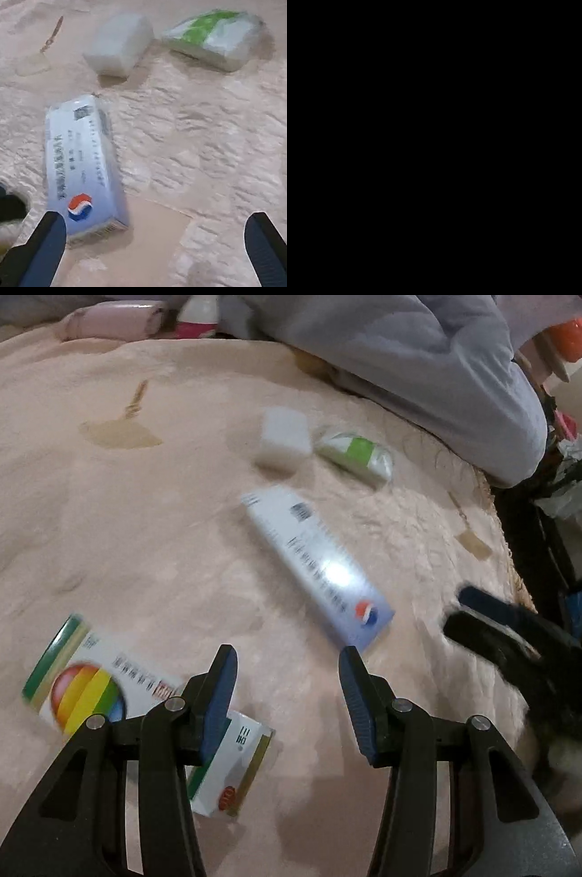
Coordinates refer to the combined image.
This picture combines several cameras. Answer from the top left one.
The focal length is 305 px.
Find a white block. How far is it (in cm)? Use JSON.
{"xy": [119, 43], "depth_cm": 24.4}
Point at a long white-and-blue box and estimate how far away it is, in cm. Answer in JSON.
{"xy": [84, 169], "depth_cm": 19.2}
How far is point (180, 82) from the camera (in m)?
0.23
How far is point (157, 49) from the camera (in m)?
0.27
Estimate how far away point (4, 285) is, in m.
0.07
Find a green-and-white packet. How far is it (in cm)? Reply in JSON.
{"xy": [215, 38], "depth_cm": 21.6}
